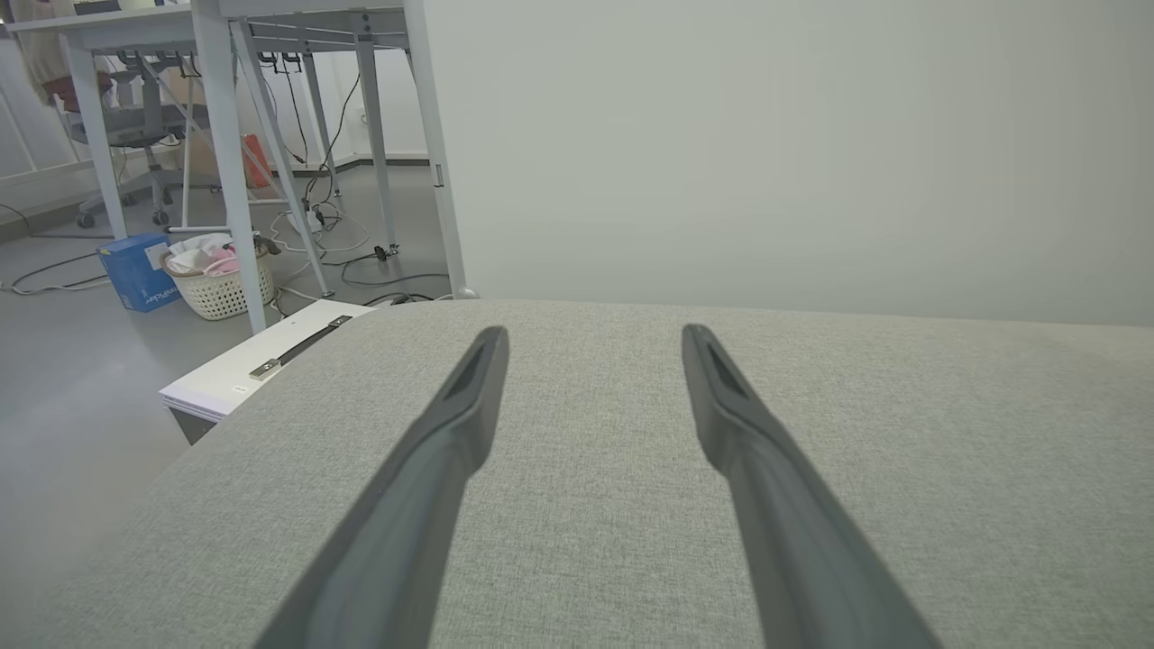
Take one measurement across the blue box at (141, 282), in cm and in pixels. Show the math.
True span ≈ 23.1 cm
Edge pixels: (130, 236), (148, 310)
Apparent span = √((148 - 130)² + (310 - 236)²) = 76 px
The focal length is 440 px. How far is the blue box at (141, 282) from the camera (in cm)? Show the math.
Distance from the camera = focal length × true span / apparent span = 440 × 23.1 / 76 = 133.7 cm
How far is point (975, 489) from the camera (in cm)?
24.3
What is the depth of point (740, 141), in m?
0.57
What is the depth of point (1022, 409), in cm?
29.9
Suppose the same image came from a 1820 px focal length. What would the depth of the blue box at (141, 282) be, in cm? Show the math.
Distance from the camera = focal length × true span / apparent span = 1820 × 23.1 / 76 = 553.2 cm
